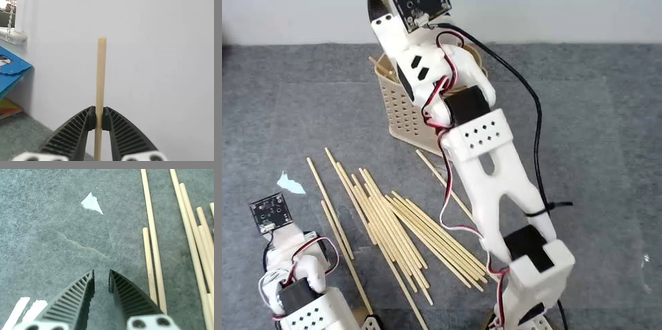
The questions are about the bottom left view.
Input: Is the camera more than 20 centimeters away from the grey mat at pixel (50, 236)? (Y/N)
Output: N
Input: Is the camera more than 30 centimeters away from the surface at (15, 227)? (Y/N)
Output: N
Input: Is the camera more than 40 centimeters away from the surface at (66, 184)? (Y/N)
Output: N
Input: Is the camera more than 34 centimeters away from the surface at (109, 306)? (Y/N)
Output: N
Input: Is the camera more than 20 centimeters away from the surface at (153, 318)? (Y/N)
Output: N
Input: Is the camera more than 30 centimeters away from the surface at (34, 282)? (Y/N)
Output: N
